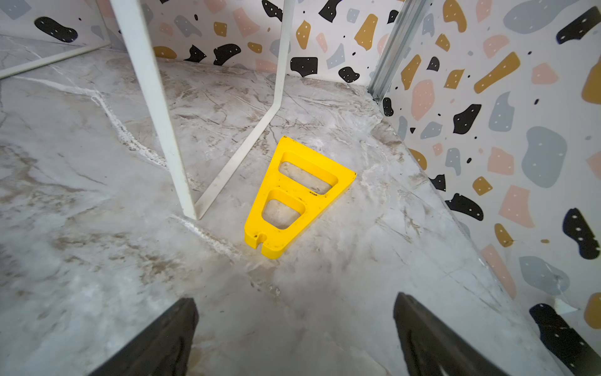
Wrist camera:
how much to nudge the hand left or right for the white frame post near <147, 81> 2.7 in to the left
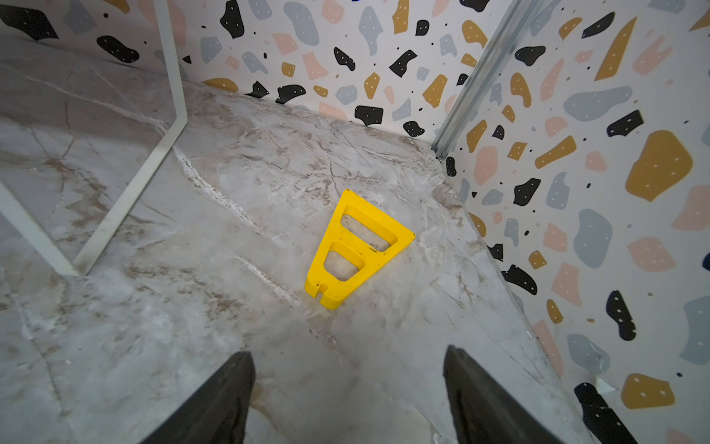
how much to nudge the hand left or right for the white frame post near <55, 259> 7.2 in to the left
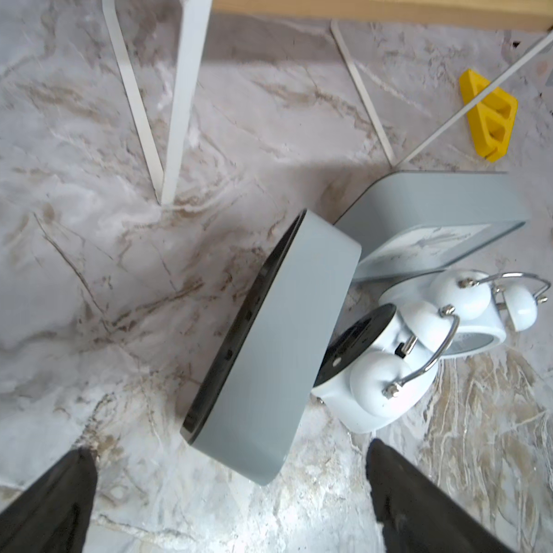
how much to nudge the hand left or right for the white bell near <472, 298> 6.5 in to the right
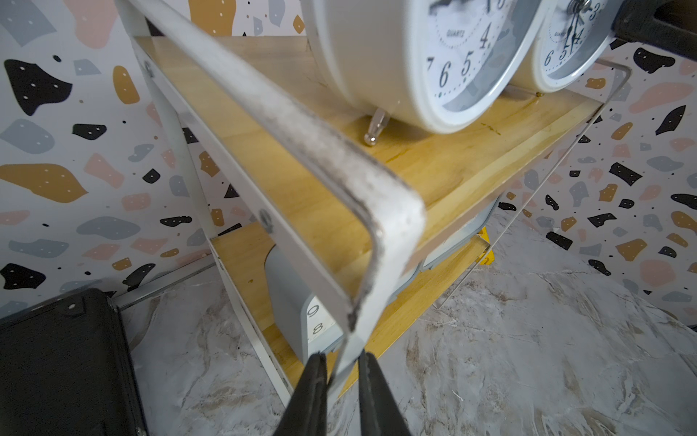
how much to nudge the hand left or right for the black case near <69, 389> 10.9 in to the left
